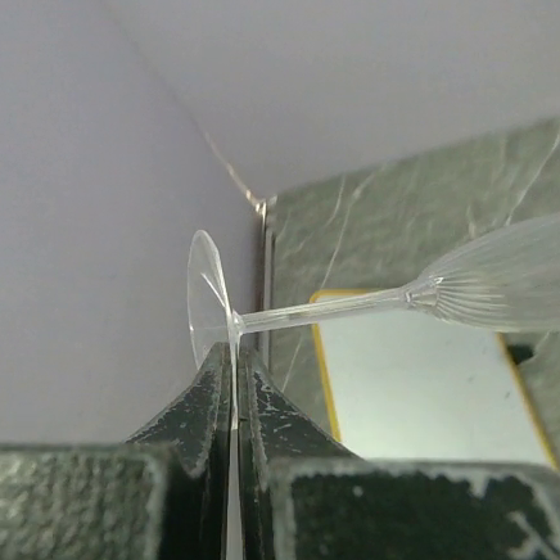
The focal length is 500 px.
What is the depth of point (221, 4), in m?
0.559
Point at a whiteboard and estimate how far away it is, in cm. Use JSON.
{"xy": [420, 387], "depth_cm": 50.5}
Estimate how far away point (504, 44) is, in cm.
59.0
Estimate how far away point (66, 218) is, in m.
0.439
